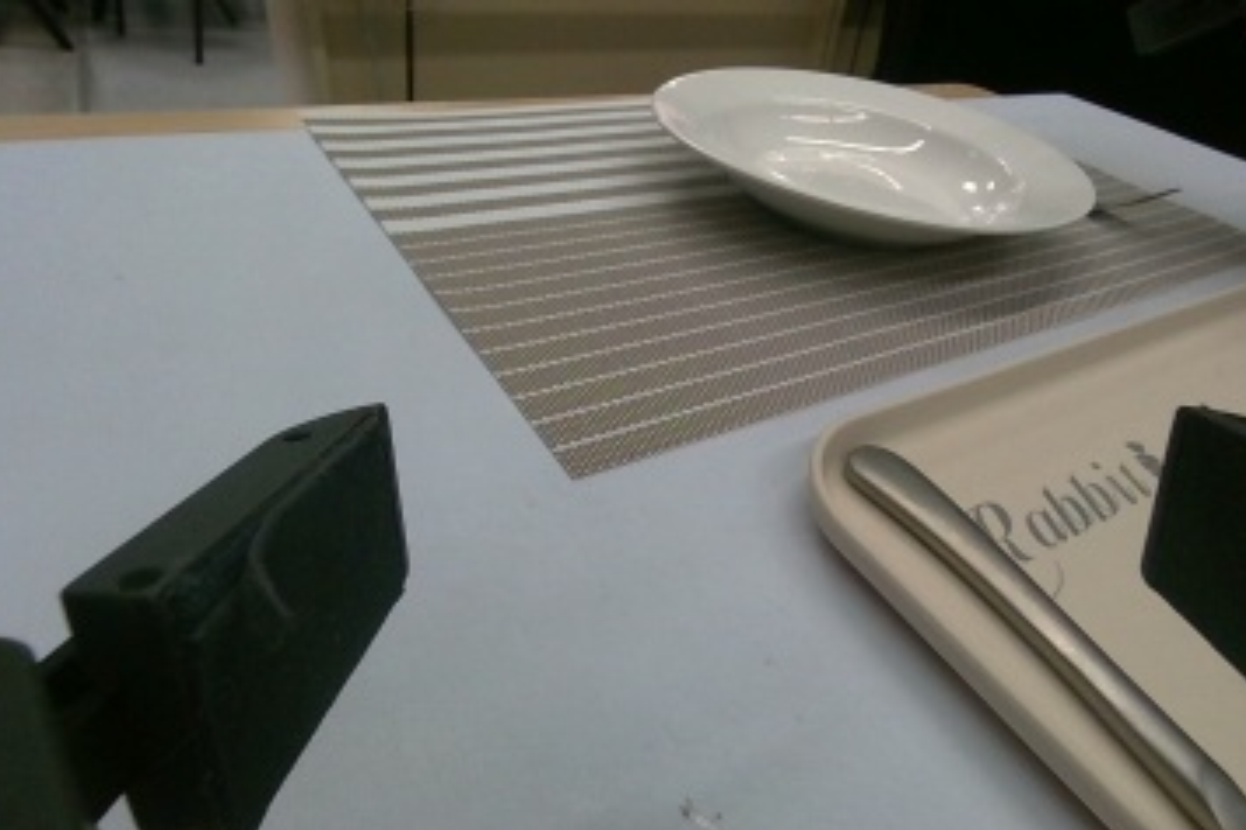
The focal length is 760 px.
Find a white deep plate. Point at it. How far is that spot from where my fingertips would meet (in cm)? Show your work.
Where the fingertips would meet: pixel (760, 433), depth: about 11.2 cm
White deep plate: pixel (890, 166), depth: about 42.1 cm
Forward = object depth - fingertip depth = 42.1 - 11.2 = 30.9 cm
Right of the fingertips: about 10.0 cm
Down from the fingertips: about -14.3 cm
Distance = sqrt(forward^2 + right^2 + down^2) = sqrt(30.9^2 + 10.0^2 + (-14.3)^2) = 35.5 cm
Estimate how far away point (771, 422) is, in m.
0.234
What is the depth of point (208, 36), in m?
2.813
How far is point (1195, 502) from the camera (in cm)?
8.9
